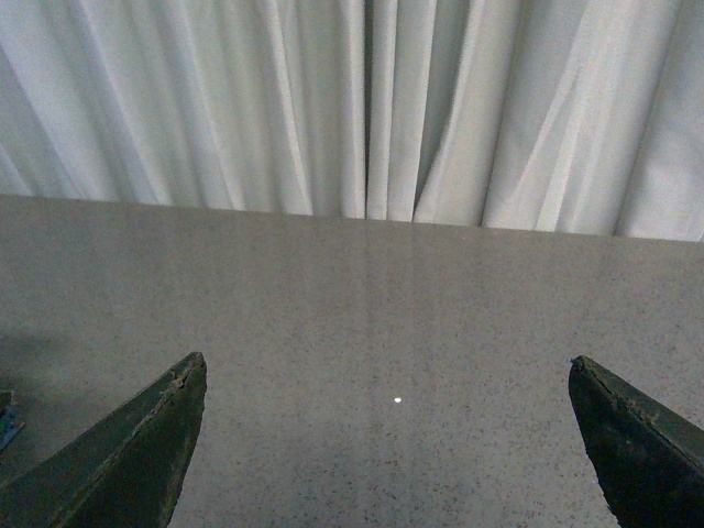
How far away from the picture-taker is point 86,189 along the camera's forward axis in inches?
30.58

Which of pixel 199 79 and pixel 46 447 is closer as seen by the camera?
pixel 46 447

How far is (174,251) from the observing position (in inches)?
24.41

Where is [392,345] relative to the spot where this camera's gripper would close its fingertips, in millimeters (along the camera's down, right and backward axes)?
(54, 32, -338)

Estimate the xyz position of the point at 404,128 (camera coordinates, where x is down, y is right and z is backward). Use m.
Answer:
(-0.187, 0.069, -0.581)

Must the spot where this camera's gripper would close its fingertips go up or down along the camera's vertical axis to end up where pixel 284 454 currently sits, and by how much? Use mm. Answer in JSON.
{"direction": "down", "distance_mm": 121}

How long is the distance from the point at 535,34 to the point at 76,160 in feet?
2.398

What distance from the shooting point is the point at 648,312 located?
46.9 centimetres

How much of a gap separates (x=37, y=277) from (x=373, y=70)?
51.1 cm

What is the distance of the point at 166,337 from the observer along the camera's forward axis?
46.1cm

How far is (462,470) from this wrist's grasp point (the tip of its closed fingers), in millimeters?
264

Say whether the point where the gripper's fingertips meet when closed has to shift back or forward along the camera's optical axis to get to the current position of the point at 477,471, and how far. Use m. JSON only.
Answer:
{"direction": "forward", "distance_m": 0.219}

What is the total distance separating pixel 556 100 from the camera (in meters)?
0.504

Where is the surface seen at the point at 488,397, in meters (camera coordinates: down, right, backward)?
(0.111, 0.118, -0.378)

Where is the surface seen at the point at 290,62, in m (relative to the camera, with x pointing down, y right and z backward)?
(-0.275, -0.081, -0.578)

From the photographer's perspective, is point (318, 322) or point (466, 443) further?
point (318, 322)

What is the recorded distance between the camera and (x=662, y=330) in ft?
1.459

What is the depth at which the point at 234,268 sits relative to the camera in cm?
57.4

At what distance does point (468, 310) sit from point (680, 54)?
367 mm

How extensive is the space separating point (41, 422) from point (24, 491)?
0.393 metres

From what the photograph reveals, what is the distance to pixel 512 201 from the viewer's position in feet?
1.980

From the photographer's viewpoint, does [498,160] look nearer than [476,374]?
No

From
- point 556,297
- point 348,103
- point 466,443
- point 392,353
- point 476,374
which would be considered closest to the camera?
point 466,443

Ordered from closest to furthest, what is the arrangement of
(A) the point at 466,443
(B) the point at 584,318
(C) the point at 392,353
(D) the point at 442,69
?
1. (A) the point at 466,443
2. (C) the point at 392,353
3. (B) the point at 584,318
4. (D) the point at 442,69

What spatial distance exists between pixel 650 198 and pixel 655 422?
0.606 metres

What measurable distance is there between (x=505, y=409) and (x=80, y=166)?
0.774 m

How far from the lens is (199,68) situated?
23.98 inches
